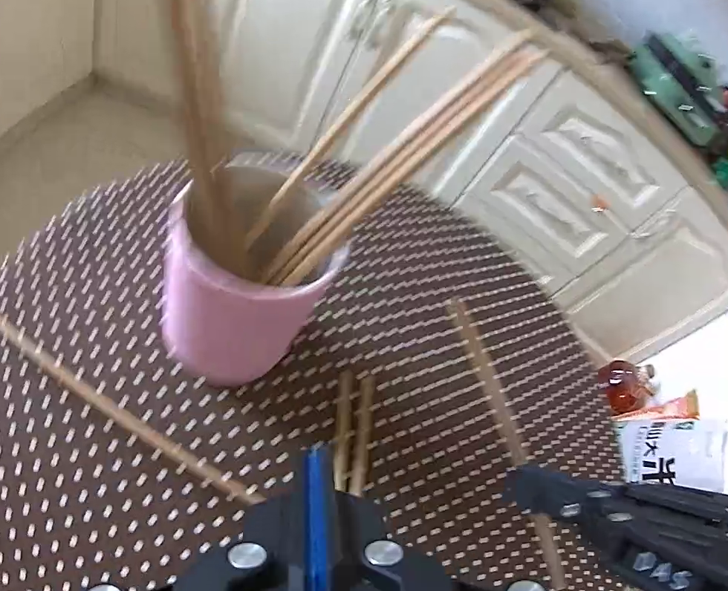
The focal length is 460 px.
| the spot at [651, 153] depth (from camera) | 87.8 cm. |
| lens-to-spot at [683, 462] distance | 79.2 cm. |
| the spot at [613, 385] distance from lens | 122.9 cm. |
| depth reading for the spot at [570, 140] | 95.5 cm. |
